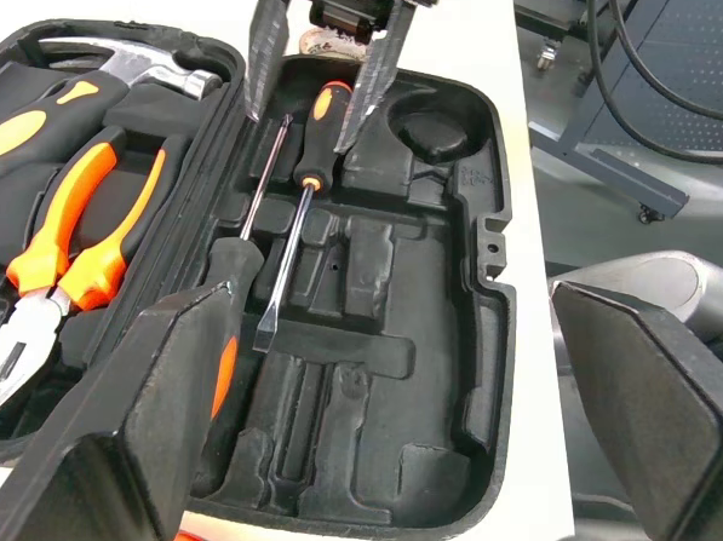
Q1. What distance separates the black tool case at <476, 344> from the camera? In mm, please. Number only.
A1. 195

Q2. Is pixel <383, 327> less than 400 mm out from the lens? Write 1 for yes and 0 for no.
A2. 1

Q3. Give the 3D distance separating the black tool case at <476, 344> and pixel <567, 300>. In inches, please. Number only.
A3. 3.8

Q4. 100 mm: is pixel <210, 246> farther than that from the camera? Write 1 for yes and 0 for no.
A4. 1

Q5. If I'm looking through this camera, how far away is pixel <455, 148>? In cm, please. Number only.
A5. 26.7

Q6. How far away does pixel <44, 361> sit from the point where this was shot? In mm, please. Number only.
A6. 170

